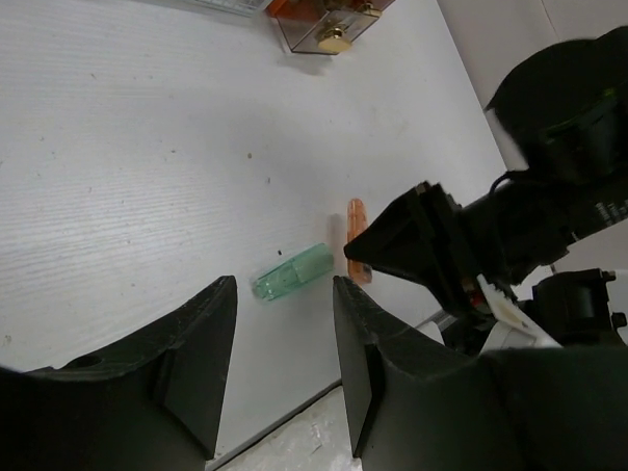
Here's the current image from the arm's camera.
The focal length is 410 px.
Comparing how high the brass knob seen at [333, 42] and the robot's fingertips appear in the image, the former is higher.
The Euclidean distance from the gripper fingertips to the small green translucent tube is 202 mm.
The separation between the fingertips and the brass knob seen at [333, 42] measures 357 mm.
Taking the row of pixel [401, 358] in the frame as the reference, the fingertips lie above it.
